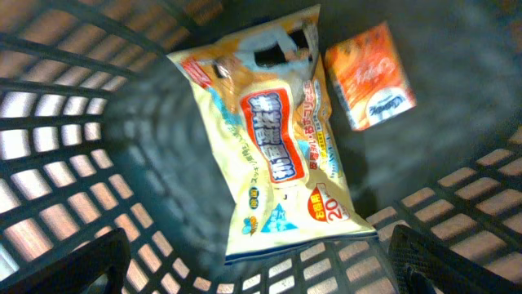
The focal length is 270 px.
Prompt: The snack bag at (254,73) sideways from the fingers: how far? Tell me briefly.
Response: Should be 5 mm to the left.

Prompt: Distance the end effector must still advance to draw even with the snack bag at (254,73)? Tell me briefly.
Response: The snack bag at (254,73): 144 mm.

